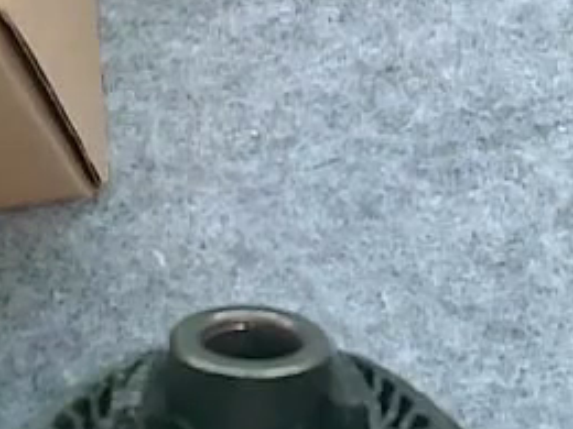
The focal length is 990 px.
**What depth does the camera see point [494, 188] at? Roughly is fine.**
20 cm

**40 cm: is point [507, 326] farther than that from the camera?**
no

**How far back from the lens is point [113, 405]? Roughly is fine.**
12 cm

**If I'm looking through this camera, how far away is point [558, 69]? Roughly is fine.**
22 cm

